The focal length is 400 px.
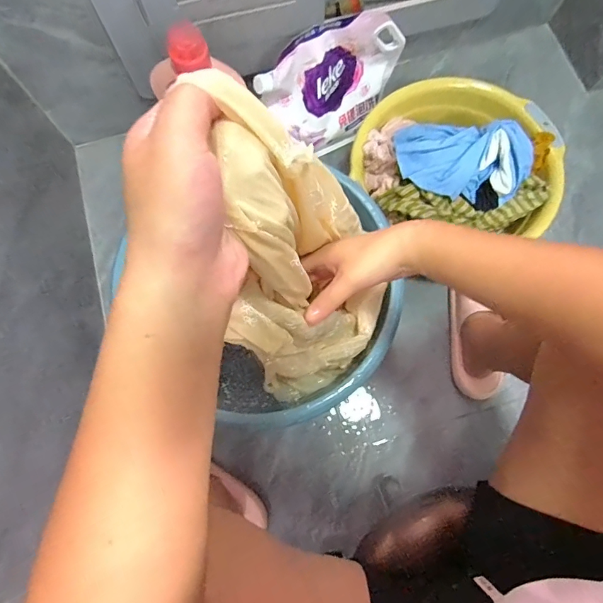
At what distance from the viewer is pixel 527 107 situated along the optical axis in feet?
2.45

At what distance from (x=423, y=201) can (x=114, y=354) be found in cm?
59.1

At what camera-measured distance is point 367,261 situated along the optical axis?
35.7cm

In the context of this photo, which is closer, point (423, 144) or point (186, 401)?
point (186, 401)

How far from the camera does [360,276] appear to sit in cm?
35.9

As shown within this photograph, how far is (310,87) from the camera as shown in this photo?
74.7cm

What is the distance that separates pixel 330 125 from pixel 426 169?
27.1cm

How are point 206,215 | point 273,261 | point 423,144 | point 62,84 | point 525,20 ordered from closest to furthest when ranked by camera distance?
point 206,215 < point 273,261 < point 423,144 < point 62,84 < point 525,20

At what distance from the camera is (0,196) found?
1.837 feet

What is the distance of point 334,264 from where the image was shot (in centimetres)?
37.7

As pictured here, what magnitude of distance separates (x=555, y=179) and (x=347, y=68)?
1.438 feet

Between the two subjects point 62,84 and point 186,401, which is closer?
point 186,401

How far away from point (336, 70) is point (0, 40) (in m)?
0.56

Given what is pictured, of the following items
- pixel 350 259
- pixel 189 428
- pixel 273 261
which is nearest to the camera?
pixel 189 428

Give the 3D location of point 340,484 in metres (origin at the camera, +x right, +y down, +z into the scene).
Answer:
(0.072, 0.339, 0.731)

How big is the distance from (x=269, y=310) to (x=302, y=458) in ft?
1.59

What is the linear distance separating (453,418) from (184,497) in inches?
26.23

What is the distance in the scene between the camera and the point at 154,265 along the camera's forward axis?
0.17m

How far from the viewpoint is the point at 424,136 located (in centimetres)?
68.9

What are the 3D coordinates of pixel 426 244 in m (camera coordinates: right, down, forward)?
(0.107, -0.048, 0.343)

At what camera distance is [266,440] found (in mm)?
732

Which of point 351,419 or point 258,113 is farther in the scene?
point 351,419

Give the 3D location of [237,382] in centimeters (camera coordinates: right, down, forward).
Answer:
(-10.5, 13.3, 64.7)
